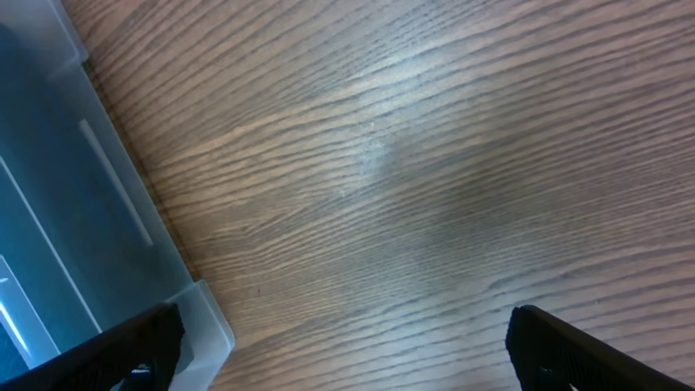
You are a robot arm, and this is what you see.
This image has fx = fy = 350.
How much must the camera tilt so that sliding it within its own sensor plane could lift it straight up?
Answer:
71 degrees.
